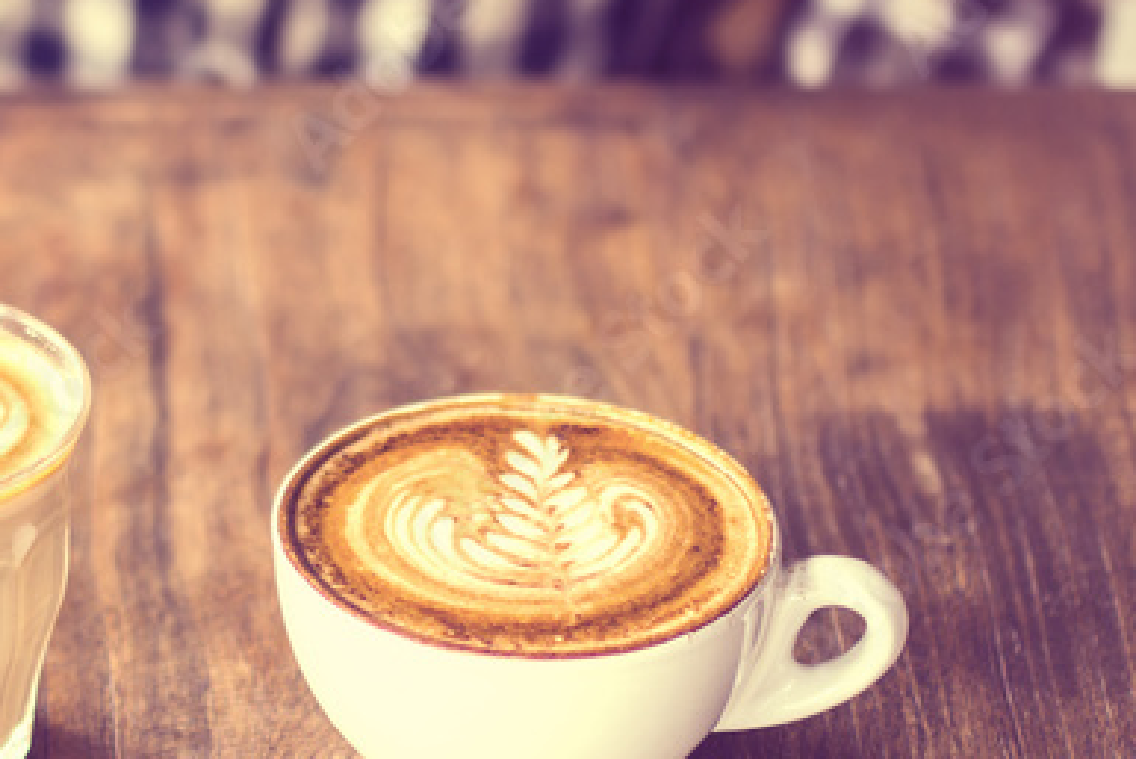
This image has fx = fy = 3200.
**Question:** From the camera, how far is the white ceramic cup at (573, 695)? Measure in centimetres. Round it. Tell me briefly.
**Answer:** The range from the camera to the white ceramic cup at (573, 695) is 61 centimetres.

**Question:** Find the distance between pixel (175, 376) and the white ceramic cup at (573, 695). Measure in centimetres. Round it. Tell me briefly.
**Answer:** The white ceramic cup at (573, 695) lies at a distance from pixel (175, 376) of about 21 centimetres.

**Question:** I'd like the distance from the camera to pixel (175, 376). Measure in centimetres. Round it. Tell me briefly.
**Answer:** The depth of pixel (175, 376) is 79 centimetres.

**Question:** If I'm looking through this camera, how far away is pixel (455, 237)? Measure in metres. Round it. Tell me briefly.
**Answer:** Pixel (455, 237) appears at a camera distance of 0.85 metres.

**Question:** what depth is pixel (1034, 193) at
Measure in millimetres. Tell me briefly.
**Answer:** The distance between the lens and pixel (1034, 193) is 860 millimetres.

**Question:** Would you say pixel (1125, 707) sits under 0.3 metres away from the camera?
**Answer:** No.

